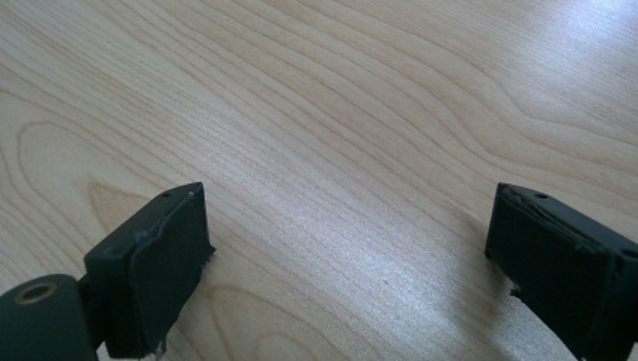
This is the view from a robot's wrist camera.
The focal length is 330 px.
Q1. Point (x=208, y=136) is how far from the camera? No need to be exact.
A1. 121 millimetres

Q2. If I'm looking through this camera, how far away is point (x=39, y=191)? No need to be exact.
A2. 111 millimetres

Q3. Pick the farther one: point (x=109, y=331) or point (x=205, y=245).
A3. Point (x=205, y=245)

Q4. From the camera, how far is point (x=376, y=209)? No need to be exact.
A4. 107 millimetres

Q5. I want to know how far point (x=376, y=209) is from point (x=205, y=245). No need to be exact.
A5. 54 millimetres

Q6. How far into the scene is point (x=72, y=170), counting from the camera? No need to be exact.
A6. 115 millimetres

